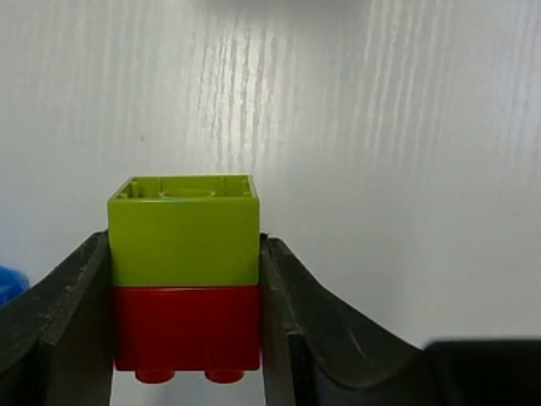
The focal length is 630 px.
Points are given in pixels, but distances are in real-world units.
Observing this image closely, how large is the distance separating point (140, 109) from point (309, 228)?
8.1cm

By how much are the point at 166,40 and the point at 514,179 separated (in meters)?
0.144

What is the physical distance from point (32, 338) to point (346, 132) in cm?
17.5

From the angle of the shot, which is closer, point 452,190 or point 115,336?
point 115,336

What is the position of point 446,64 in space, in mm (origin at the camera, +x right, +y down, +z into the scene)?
(67, -53, 241)

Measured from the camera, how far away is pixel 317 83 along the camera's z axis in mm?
242

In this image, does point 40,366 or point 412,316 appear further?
point 412,316

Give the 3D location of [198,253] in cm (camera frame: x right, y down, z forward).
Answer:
(-1.5, 1.1, 13.1)

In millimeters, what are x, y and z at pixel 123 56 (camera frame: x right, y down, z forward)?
(-58, -58, 241)

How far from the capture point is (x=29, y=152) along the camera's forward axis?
24.3cm

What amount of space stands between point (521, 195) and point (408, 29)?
0.248ft

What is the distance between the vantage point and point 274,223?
0.244 meters

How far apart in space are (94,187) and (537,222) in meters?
0.170

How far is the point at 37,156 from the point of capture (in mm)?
243

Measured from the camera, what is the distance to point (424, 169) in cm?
24.3

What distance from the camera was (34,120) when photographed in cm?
24.2

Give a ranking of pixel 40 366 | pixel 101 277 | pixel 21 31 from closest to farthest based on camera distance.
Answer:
pixel 40 366, pixel 101 277, pixel 21 31

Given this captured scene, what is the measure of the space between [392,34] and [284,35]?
4.1 centimetres

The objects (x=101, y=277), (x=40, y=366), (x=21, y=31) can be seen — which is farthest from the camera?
(x=21, y=31)

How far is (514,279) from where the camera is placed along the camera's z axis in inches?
9.61

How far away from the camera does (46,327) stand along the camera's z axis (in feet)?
0.294

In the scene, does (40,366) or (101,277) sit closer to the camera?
(40,366)

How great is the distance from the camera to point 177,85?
0.242m
